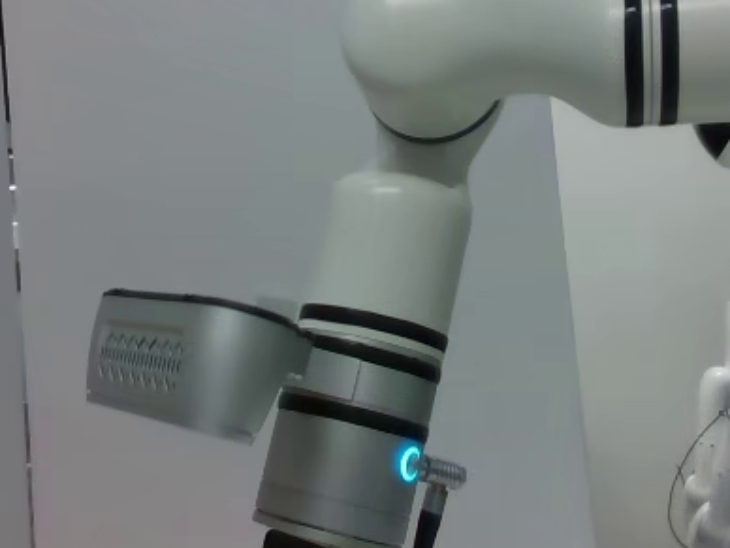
[request] Find the depth of pixel x=143, y=462. Give it in centimeters. Roughly is fine.
[reply] 83 cm
[request] Depth to pixel x=140, y=520, please. Give it in centimeters. Roughly is fine.
[reply] 83 cm
[request] Which has more distance from the camera: pixel x=650, y=385 or pixel x=461, y=507?
[reply] pixel x=650, y=385
[request] Give an estimate of the distance between pixel x=228, y=213 and pixel x=215, y=469. Give it in centimeters. Roughly is fine.
[reply] 19 cm
[request] Depth estimate for pixel x=228, y=213, please. Give it in centimeters. Roughly is fine.
[reply] 83 cm
[request] Estimate the distance between the camera and pixel x=215, y=469. Give it in centimeters. Roughly is fine.
[reply] 82 cm
